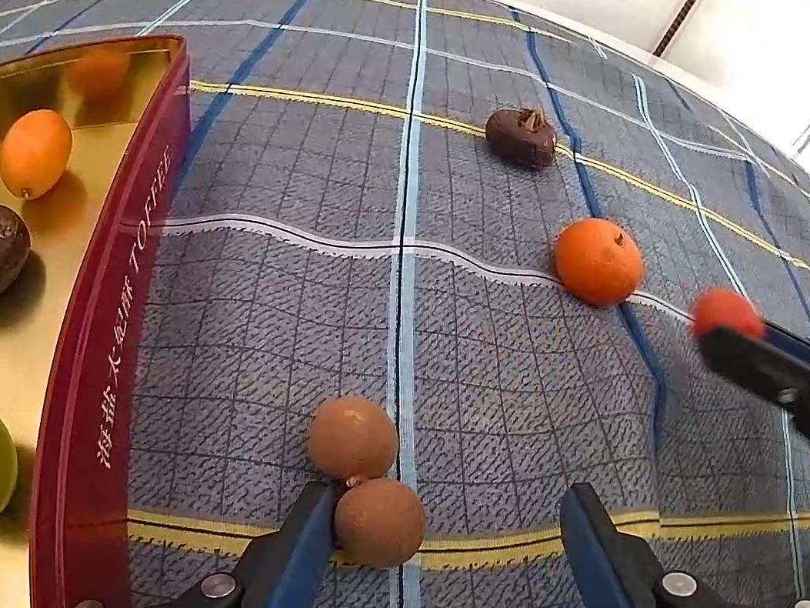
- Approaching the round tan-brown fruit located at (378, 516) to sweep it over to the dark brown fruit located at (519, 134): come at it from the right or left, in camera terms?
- left
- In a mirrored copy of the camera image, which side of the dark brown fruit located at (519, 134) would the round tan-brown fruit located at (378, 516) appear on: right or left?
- right
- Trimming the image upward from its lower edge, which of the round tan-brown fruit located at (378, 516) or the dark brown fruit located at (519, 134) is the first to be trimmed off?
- the round tan-brown fruit
